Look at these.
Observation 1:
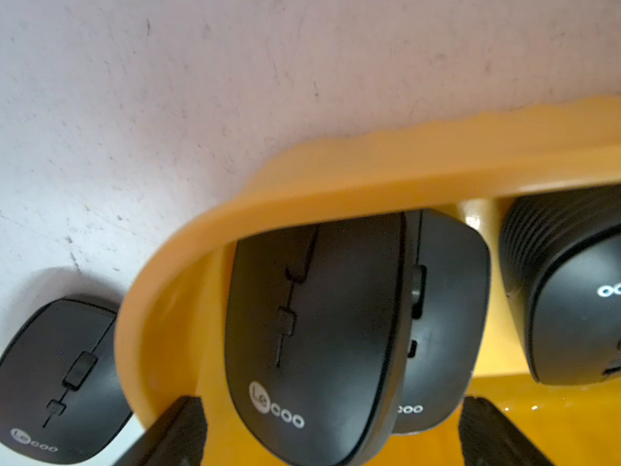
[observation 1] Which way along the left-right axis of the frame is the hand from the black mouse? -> Right.
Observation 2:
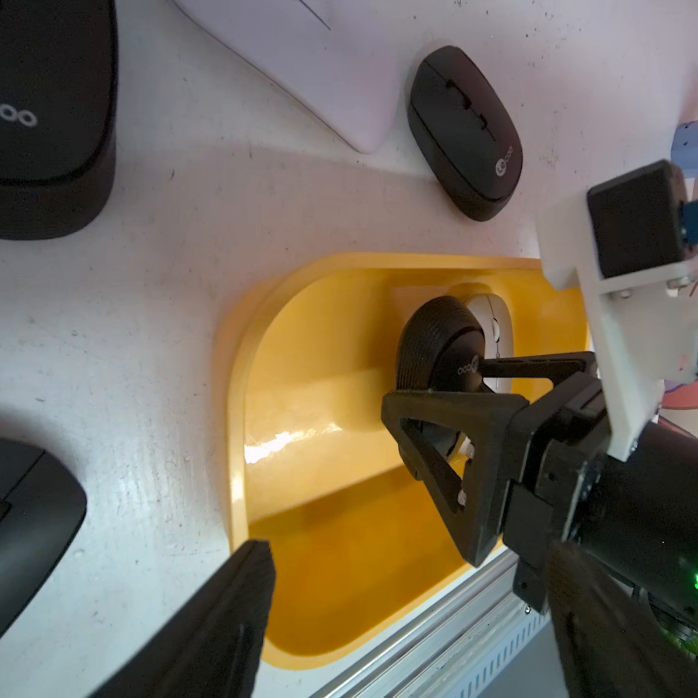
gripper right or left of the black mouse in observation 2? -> Left.
